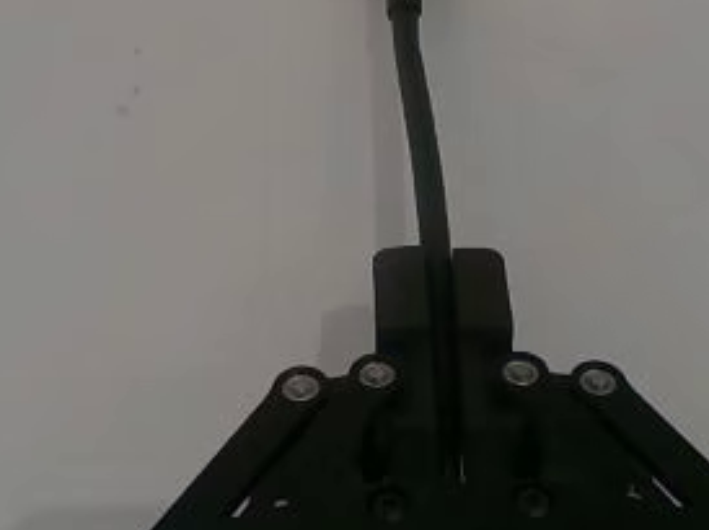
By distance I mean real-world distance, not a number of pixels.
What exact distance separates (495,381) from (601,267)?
4.9 cm

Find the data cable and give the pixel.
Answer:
(410, 58)

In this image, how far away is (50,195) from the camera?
23.7 cm

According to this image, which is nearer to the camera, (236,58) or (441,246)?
(441,246)

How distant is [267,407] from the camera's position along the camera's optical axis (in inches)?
5.75

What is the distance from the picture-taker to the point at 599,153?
191 millimetres

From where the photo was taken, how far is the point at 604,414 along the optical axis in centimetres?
14.4

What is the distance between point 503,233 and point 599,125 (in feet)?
0.09

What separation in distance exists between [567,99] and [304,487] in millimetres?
97

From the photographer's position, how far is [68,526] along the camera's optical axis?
222 millimetres

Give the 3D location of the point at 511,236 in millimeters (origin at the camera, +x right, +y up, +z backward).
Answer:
(30, 6, -195)

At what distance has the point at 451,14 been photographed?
0.679ft

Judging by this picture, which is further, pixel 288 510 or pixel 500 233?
pixel 500 233

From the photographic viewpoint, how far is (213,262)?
8.63 inches

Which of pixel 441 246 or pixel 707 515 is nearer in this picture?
pixel 707 515

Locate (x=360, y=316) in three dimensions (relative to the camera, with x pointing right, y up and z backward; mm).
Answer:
(1, -10, -204)

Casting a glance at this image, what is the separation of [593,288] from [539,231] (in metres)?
0.01

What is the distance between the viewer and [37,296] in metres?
0.23
